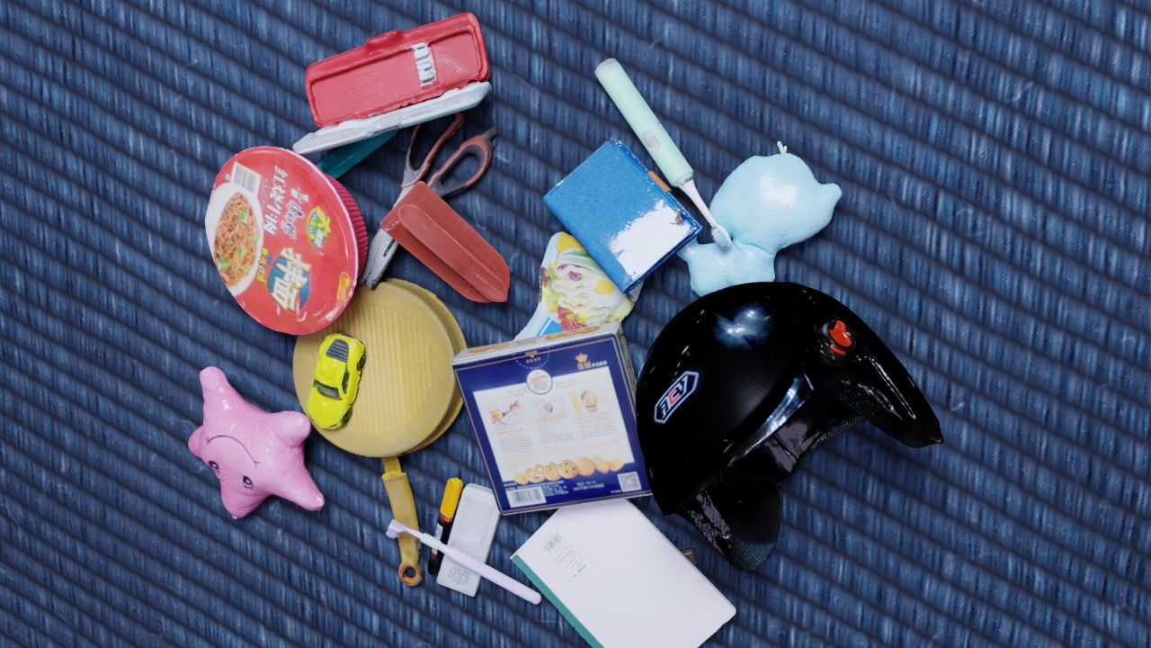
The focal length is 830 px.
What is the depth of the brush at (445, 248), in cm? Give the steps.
Edges: (397, 201), (507, 299)
Real span across the view ≈ 15.0 cm
Span in pixels = √((507 - 397)² + (299 - 201)²) = 147 px
Depth = focal length · real span / span in pixels = 830 · 15.0 / 147 = 84.7 cm
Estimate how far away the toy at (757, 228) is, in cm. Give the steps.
Edges: (809, 168), (691, 288)
Real span across the view ≈ 16.8 cm
Span in pixels = √((809 - 691)² + (288 - 168)²) = 168 px
Depth = focal length · real span / span in pixels = 830 · 16.8 / 168 = 83.0 cm
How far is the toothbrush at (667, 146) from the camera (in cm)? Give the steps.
Edges: (601, 62), (729, 245)
Real span across the view ≈ 22.3 cm
Span in pixels = √((729 - 601)² + (245 - 62)²) = 223 px
Depth = focal length · real span / span in pixels = 830 · 22.3 / 223 = 83.0 cm
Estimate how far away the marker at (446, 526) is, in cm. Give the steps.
Edges: (456, 477), (430, 575)
Real span across the view ≈ 11.4 cm
Span in pixels = √((456 - 430)² + (575 - 477)²) = 101 px
Depth = focal length · real span / span in pixels = 830 · 11.4 / 101 = 93.7 cm
